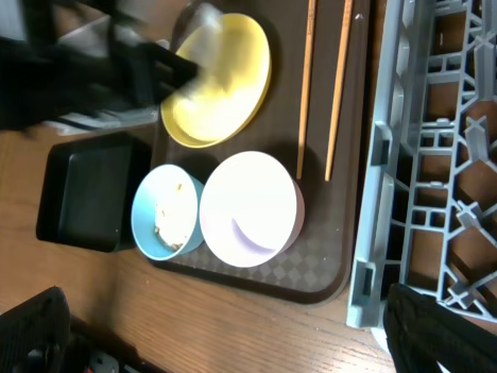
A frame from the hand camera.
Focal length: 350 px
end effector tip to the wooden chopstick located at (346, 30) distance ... 36.1 centimeters.
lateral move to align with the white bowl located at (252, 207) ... Right 3.5 centimeters.
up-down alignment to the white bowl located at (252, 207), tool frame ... Down 11.1 centimeters.
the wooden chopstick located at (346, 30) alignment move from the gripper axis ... Right 13.2 centimeters, up 7.4 centimeters.
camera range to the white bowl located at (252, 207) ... 39.3 centimeters.
